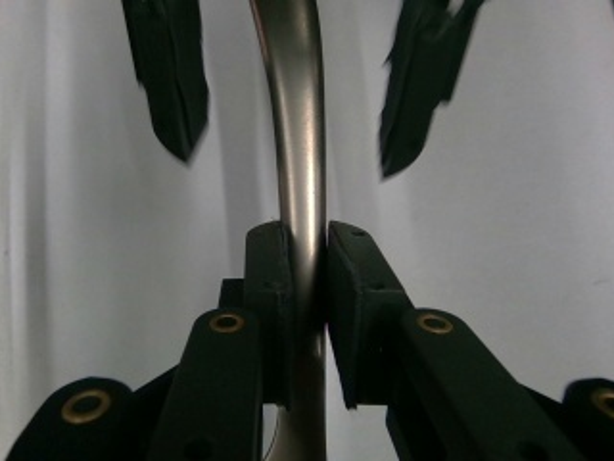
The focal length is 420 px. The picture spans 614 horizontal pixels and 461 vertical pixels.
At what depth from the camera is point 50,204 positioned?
160mm

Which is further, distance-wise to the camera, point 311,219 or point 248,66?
point 248,66

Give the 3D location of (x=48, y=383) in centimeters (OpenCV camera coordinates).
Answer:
(-9.8, 5.8, 14.9)

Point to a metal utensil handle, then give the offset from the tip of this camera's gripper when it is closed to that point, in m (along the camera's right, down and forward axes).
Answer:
(298, 145), offset (-0.001, -0.027, -0.019)

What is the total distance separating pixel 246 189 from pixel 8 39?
12.7 centimetres

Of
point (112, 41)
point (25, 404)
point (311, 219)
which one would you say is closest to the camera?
point (311, 219)

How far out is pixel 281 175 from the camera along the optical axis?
0.096 m

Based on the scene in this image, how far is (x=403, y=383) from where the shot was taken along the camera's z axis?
70 millimetres

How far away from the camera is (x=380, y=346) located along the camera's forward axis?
0.246 ft

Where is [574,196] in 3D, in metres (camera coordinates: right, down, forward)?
(0.102, -0.013, 0.168)

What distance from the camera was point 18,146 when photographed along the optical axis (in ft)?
0.535

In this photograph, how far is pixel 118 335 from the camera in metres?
0.153

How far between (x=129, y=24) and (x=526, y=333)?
161 millimetres

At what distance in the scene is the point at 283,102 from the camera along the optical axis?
95mm

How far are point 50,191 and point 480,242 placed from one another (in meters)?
0.171

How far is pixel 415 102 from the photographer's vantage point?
0.319 feet

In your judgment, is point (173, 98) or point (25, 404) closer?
point (173, 98)

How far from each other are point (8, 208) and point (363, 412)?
16.0 centimetres
